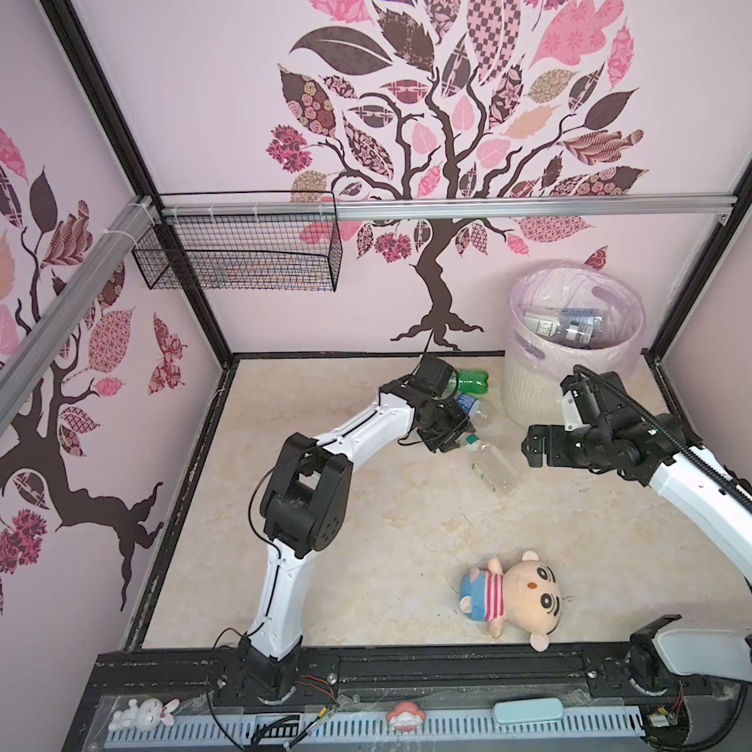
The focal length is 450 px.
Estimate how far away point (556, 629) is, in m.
0.76
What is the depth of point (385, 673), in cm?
76.6
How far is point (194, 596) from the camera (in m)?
0.84
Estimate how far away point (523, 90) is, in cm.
80.0
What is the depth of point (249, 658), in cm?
64.6
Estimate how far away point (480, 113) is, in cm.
82.6
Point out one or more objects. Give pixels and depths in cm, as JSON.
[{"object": "black wire basket", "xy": [286, 240], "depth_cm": 96.7}, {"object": "teal eraser block", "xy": [549, 707], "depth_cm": 69.3}, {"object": "cartoon boy plush doll", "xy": [525, 597], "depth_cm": 76.3}]
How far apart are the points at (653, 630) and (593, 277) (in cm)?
68.2
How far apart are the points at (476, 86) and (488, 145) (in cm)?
10.6
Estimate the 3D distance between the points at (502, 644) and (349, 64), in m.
1.02
